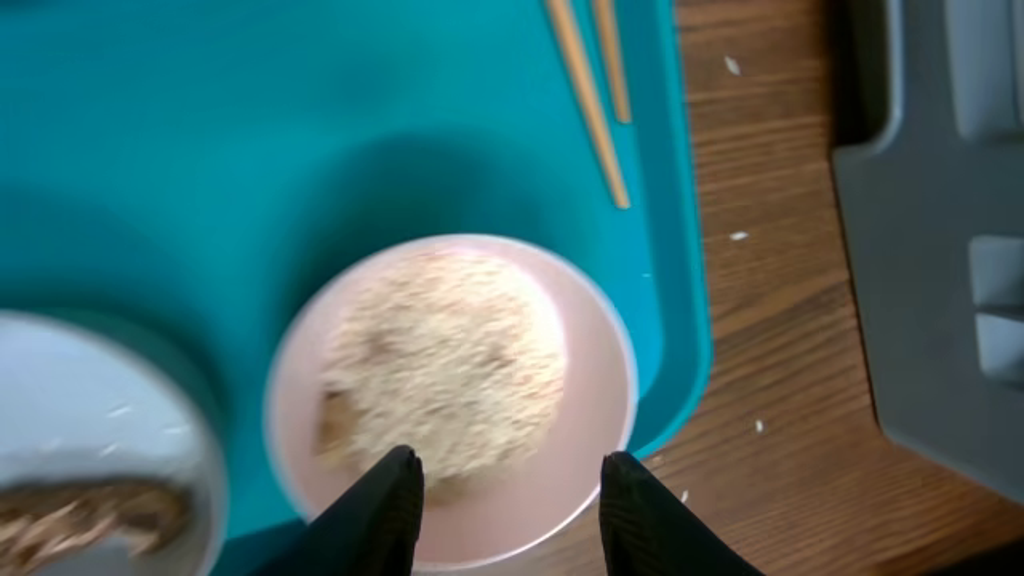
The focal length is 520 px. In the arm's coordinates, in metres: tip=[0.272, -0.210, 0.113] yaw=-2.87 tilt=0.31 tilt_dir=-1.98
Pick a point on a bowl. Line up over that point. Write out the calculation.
Bowl: pixel (485, 527)
Where the gripper would land: (456, 318)
Offset right in the image ≈ 0.008 m
Offset up in the image ≈ -0.076 m
Image right, in the arm's axes = (cos(yaw), sin(yaw)) = (cos(-2.87), sin(-2.87)) = (-0.963, -0.268)
Image up, in the arm's axes = (-sin(yaw), cos(yaw)) = (0.268, -0.963)
Move = offset right × image right + offset up × image up = 0.008 × (-0.963, -0.268) + (-0.076) × (0.268, -0.963) = (-0.028, 0.071) m
New position = tip + move = (0.272, -0.210) + (-0.028, 0.071) = (0.244, -0.139) m
Length of the move = √((-0.028)² + 0.071²) = 0.076 m
Lined up already (within 0.02 m)? 0.076 ≥ 0.02, so no
